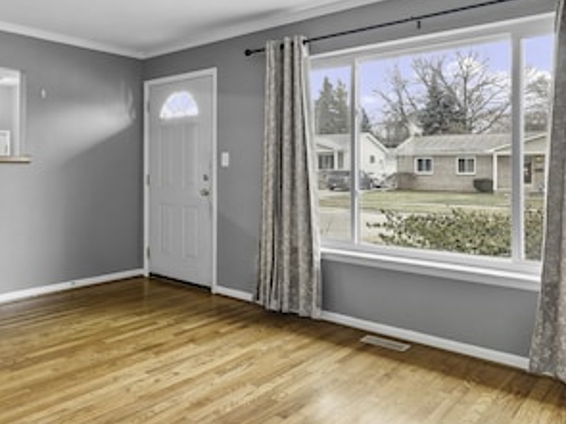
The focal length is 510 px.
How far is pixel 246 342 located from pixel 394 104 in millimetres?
2059

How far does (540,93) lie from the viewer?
11.6 ft

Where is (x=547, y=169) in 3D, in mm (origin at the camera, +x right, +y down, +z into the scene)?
(1470, -273, 3371)

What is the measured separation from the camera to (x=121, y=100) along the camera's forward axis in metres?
5.15

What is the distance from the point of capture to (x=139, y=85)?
17.5ft

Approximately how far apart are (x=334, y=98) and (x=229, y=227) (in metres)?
1.53

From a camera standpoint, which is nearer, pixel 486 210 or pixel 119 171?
pixel 486 210

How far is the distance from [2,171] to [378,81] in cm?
325

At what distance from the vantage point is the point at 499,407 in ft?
10.0

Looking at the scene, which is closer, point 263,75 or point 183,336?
point 183,336

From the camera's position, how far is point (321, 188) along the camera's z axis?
4.40 metres

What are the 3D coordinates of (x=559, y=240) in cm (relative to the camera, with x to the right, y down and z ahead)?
(151, 13, 339)

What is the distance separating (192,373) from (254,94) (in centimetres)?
250

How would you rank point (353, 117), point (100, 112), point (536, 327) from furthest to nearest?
point (100, 112) → point (353, 117) → point (536, 327)

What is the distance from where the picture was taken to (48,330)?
361cm

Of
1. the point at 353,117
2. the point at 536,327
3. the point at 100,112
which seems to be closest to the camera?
the point at 536,327

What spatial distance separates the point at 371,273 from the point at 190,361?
156cm

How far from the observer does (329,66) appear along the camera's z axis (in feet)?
14.0

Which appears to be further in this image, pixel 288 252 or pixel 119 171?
pixel 119 171

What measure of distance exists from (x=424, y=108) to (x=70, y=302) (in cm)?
331

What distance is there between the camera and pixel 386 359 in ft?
11.8

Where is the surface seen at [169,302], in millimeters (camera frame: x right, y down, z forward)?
(-1041, 803, 4594)

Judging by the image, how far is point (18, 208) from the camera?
14.0ft
